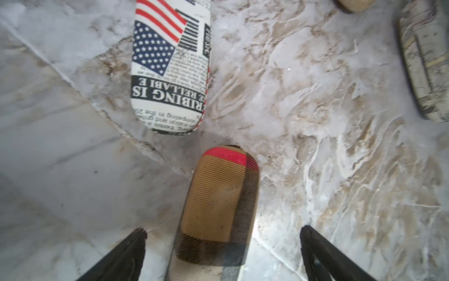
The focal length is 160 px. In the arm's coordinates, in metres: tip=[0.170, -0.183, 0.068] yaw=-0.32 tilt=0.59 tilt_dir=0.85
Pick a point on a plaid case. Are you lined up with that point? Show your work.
Plaid case: at (212, 238)
Spot straight below the gripper: (213, 219)
Offset right in the image ≈ 0.000 m
Offset up in the image ≈ -0.014 m
Image right, in the arm's axes = (cos(yaw), sin(yaw)) = (cos(-0.32), sin(-0.32)) = (0.949, -0.315)
Image up, in the arm's axes = (-sin(yaw), cos(yaw)) = (0.315, 0.949)
Move = offset right * image right + offset up * image up = 0.000 * (0.949, -0.315) + (-0.014) * (0.315, 0.949) = (-0.004, -0.013) m
Target = tip + move = (0.170, -0.183) + (-0.004, -0.013) = (0.166, -0.196) m
Distance to move = sqrt((-0.004)^2 + (-0.013)^2) = 0.014 m
Lined up (within 0.02 m)? 0.014 < 0.02, so yes
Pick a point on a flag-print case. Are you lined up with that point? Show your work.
Flag-print case: at (172, 24)
Spot straight below the gripper: (213, 219)
Offset right in the image ≈ -0.032 m
Offset up in the image ≈ 0.142 m
Image right, in the arm's axes = (cos(yaw), sin(yaw)) = (cos(-0.32), sin(-0.32)) = (0.949, -0.315)
Image up, in the arm's axes = (-sin(yaw), cos(yaw)) = (0.315, 0.949)
Move = offset right * image right + offset up * image up = -0.032 * (0.949, -0.315) + 0.142 * (0.315, 0.949) = (0.014, 0.145) m
Target = tip + move = (0.170, -0.183) + (0.014, 0.145) = (0.184, -0.038) m
Distance to move = sqrt(0.014^2 + 0.145^2) = 0.146 m
Lined up (within 0.02 m)? 0.146 >= 0.02, so no
